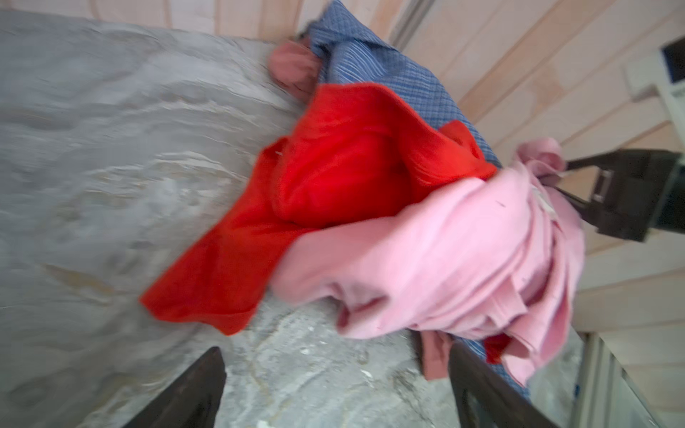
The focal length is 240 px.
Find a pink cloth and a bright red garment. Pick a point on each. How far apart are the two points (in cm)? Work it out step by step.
Pink cloth: pixel (469, 266), depth ≈ 17.3 cm
Bright red garment: pixel (362, 159), depth ≈ 18.2 cm
Offset in the image plane ≈ 10.7 cm
Depth offset = 18.2 - 17.3 = 0.9 cm
Total distance = sqrt(offset in the image plane^2 + depth offset^2) = sqrt(10.7^2 + 0.9^2) = 10.7 cm
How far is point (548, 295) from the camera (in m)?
0.195
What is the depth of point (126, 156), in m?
0.227
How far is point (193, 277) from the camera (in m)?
0.185
